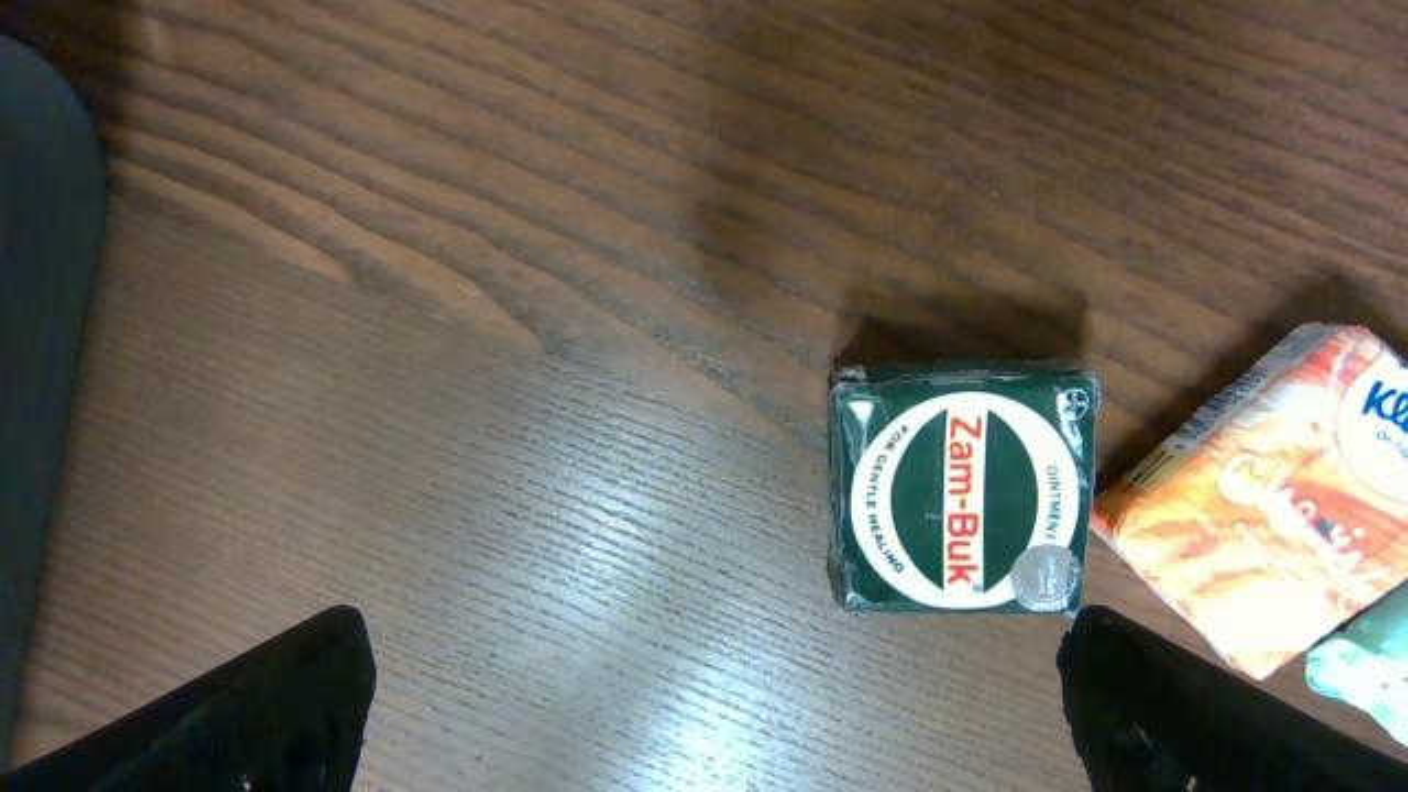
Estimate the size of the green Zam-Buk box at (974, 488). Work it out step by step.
Physical size ≈ 6.1 cm
Opposite edges: (832, 488), (1090, 488)
Size in pixels = 1090 − 832 = 258 px
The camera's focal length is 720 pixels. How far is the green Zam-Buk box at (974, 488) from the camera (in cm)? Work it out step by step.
Distance from the camera = focal length × physical size / size in pixels = 720 × 6.1 / 258 = 17.0 cm
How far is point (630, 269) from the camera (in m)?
0.198
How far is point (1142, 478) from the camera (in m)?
0.178
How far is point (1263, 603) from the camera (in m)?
0.169
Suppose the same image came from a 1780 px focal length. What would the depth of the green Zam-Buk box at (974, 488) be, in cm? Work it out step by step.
Distance from the camera = focal length × physical size / size in pixels = 1780 × 6.1 / 258 = 42.1 cm
